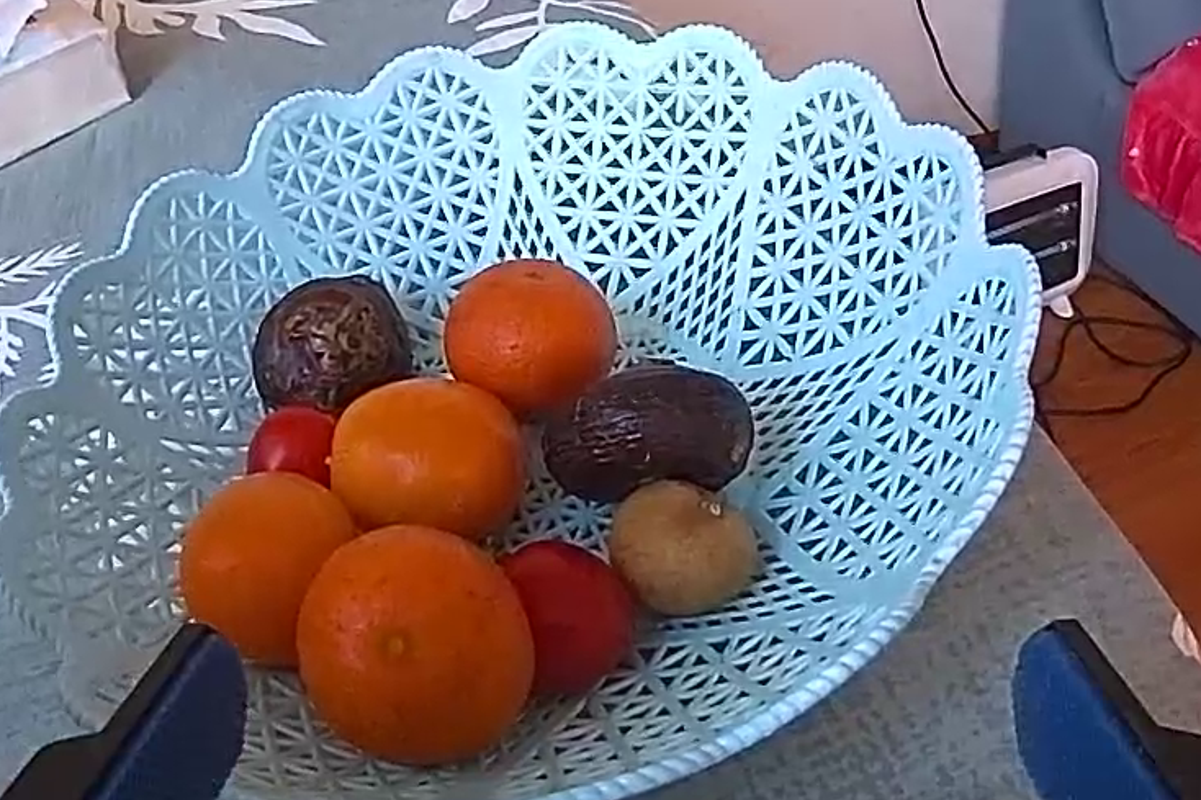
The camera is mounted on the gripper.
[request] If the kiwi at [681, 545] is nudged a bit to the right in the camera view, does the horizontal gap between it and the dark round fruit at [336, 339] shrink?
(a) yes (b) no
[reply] b
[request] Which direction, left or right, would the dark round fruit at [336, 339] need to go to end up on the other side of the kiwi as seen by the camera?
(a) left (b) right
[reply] b
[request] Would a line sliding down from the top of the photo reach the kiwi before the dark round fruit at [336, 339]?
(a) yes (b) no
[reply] b
